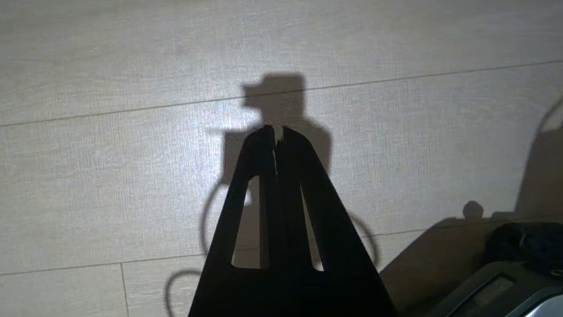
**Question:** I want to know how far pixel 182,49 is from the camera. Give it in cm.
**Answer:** That's 53.5cm.

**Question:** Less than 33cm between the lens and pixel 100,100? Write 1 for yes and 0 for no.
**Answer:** 0

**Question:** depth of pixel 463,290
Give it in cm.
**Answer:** It's about 40.0cm away.

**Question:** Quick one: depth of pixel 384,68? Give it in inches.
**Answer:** I'd say 22.0in.

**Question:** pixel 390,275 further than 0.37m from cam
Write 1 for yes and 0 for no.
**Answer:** 1

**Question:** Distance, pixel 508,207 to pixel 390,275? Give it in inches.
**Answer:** Roughly 6.9in in a straight line.

